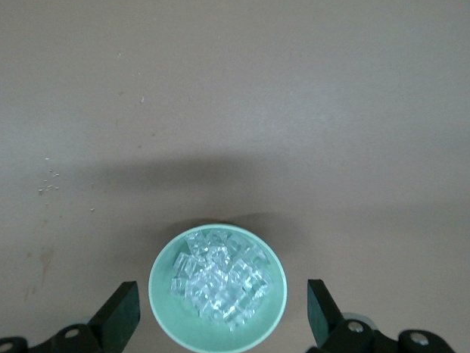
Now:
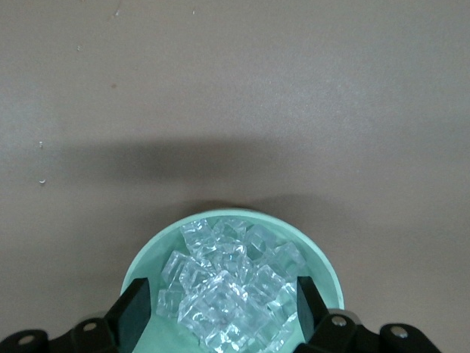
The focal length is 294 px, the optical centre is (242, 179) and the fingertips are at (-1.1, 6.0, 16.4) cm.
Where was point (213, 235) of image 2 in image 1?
[206, 241]
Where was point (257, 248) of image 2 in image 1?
[234, 248]
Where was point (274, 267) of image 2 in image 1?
[245, 261]
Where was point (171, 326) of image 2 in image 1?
[180, 303]
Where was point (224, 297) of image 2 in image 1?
[214, 280]
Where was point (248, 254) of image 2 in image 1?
[228, 253]
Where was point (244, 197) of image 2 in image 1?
[227, 216]
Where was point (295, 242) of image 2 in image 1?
[257, 244]
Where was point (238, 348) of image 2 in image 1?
[223, 314]
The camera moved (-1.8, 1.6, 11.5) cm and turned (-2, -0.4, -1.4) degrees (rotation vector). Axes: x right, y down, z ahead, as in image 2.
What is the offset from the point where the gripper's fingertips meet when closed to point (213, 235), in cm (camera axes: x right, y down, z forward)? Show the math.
Match in image 1: (206, 241)
Lens distortion: small
Corrected for the turn = (206, 241) rotated by (2, 0.4, 1.4) degrees = (207, 229)
Shift in x = 207 − 213 = -6 px, too small to triangulate
Estimated depth ≈ 18.9 cm
Right of the camera = (x − centre x) × depth / focal length = (213 − 242) × 18.9 / 294 = -1.9 cm
Down from the camera = (y − centre y) × depth / focal length = (235 − 179) × 18.9 / 294 = 3.6 cm
Offset = (right, down, depth) − fingertips = (-1.9, 3.6, 18.9) − (-1.1, 6.0, 16.4) = (-0.8, -2.4, 2.5) cm
If I closed now, would that point be between the fingertips? no
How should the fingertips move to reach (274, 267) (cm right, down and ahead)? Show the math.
Match in image 1: (245, 261)
Lens distortion: small
Corrected for the turn = (245, 261) rotated by (2, 0.4, 1.4) degrees = (245, 250)
Shift in x = 245 − 274 = -29 px
Pixels from centre = 245 − 242 = 3 px
Depth = (focal length × move right − pixels from centre × move ahead) / shift = (294 × (-1.8) − 3 × 11.5) / (-29) = (-529.2 − 34.5) / (-29) = -563.7 / (-29) = 19.4 cm
Right of the camera = (x − centre x) × depth / focal length = (274 − 242) × 19.4 / 294 = 2.1 cm
Down from the camera = (y − centre y) × depth / focal length = (267 − 179) × 19.4 / 294 = 5.8 cm
Offset = (right, down, depth) − fingertips = (2.1, 5.8, 19.4) − (-1.1, 6.0, 16.4) = (3.2, -0.2, 3.0) cm
If I closed now, would that point be between the fingertips? no
